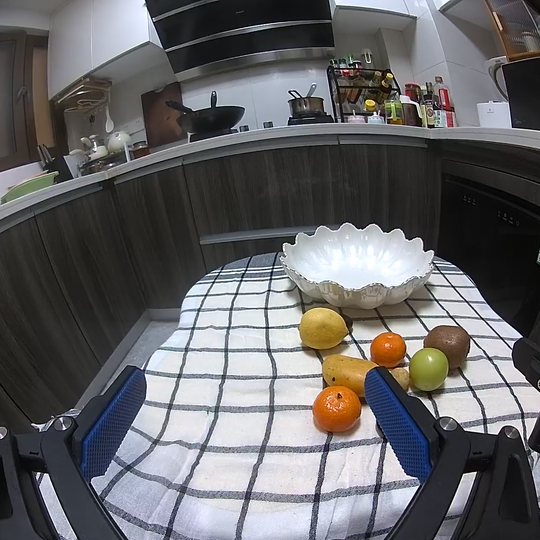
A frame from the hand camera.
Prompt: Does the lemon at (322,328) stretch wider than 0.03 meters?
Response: Yes

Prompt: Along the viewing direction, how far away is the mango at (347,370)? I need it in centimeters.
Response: 25.7 centimeters

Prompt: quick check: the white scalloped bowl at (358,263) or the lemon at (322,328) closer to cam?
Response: The lemon

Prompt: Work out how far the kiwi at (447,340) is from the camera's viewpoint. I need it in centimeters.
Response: 24.9 centimeters

